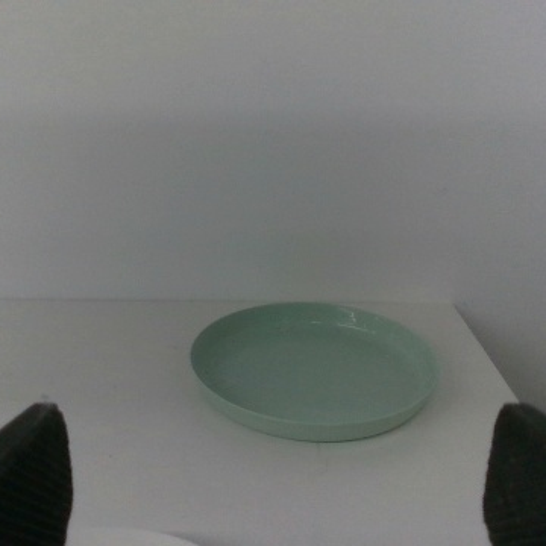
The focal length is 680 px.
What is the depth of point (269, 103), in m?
0.60
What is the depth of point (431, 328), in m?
0.63
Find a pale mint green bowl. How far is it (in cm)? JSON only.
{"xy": [314, 370], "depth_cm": 54.8}
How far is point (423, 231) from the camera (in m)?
0.65
